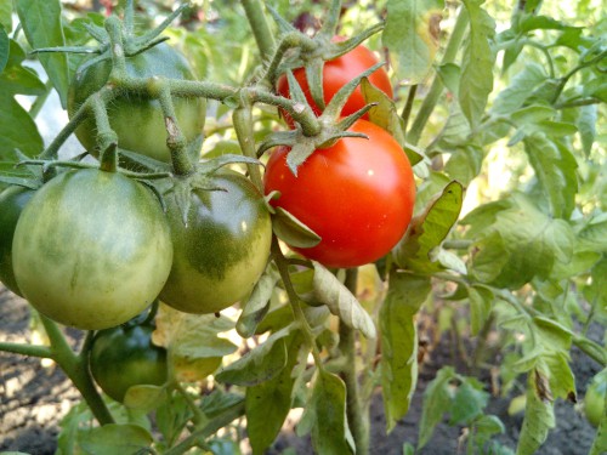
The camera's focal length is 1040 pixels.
How wide does the hand have to open to take the red tomato at 349,195, in cm? Round it. Digits only. Answer: 5
how wide would u say the ripening tomato at 91,249 is
Answer in cm. Round it. Digits only. Answer: 5
Could you tell me how long the serrated leaf at 400,342 is in the real world, in cm? Round it. Digits only. Answer: 7
The serrated leaf at 400,342 to the ripening tomato at 91,249, how far, in cm? Round it. Digits only. Answer: 18
Tell me the distance from the camera to the red tomato at 349,195. Answer in cm. Round it. Digits only. Answer: 37
